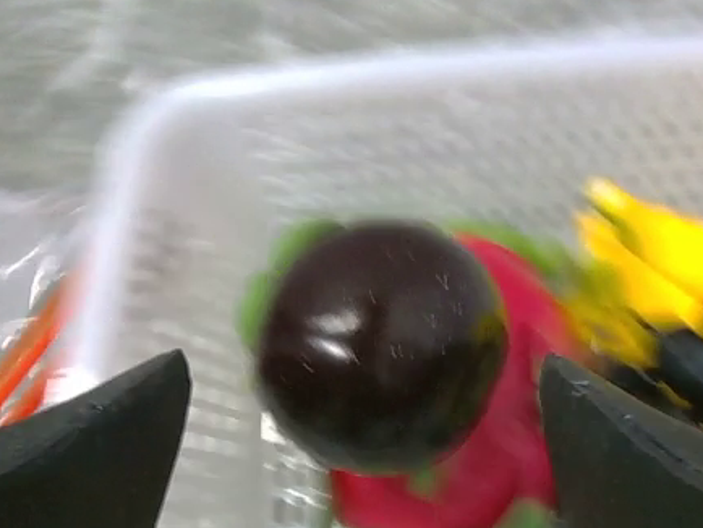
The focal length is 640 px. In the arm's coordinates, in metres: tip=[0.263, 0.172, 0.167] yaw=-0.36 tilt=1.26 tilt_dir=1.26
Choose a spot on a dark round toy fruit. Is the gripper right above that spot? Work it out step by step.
Dark round toy fruit: pixel (383, 337)
Where the gripper would land: (371, 386)
Offset right in the picture ≈ 0.003 m
Offset up in the picture ≈ 0.012 m
Picture right, in the arm's axes = (cos(yaw), sin(yaw)) = (cos(-0.36), sin(-0.36)) = (0.936, -0.352)
Picture up, in the arm's axes = (-sin(yaw), cos(yaw)) = (0.352, 0.936)
Move = offset right * picture right + offset up * picture up = 0.003 * (0.936, -0.352) + 0.012 * (0.352, 0.936) = (0.007, 0.010) m
Goal = tip + move = (0.263, 0.172) + (0.007, 0.010) = (0.270, 0.182) m
Distance to move = sqrt(0.007^2 + 0.010^2) = 0.012 m
Lined up (within 0.02 m)? 0.012 < 0.02, so yes
